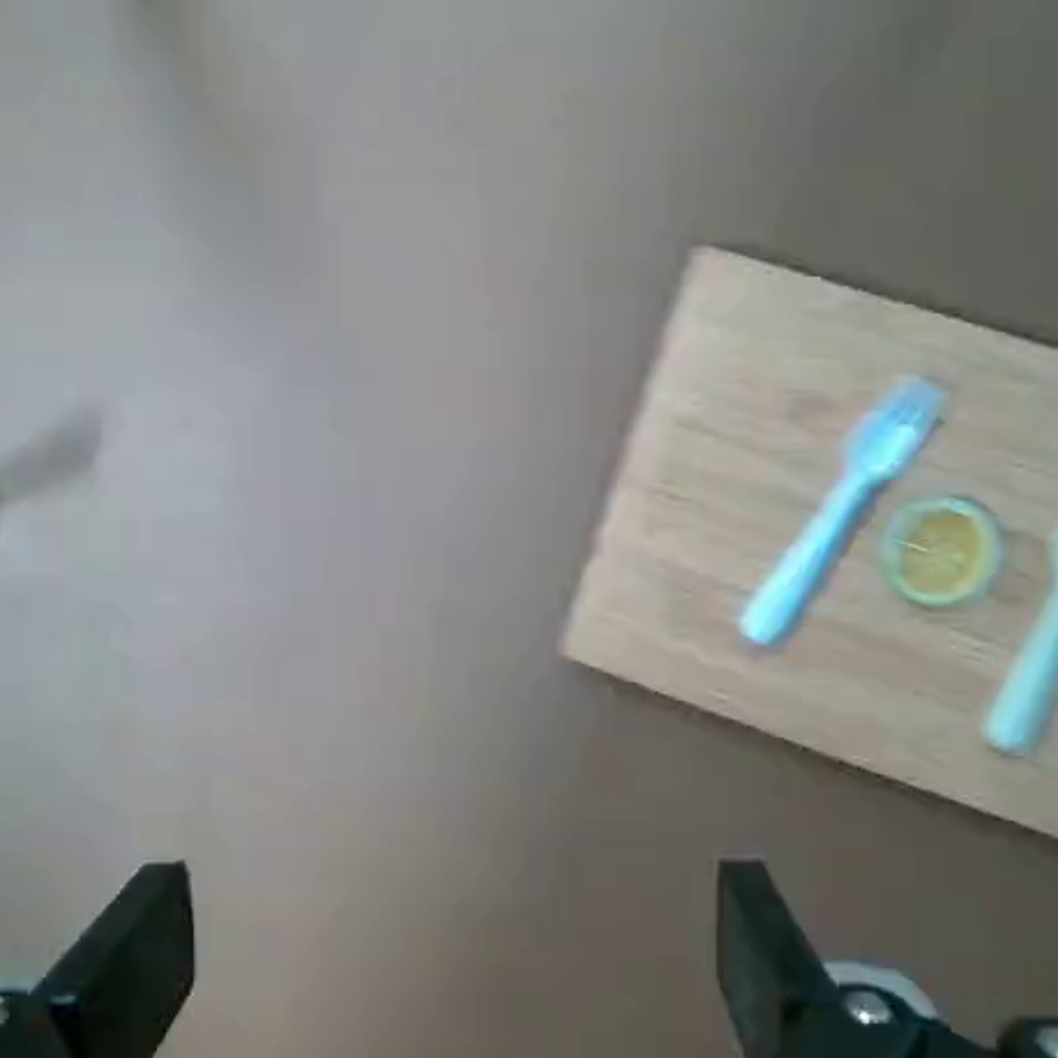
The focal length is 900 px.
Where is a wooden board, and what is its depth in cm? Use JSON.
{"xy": [784, 439], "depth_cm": 48.1}
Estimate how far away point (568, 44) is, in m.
0.48
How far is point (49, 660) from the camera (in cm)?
61.9
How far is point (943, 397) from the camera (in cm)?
46.4
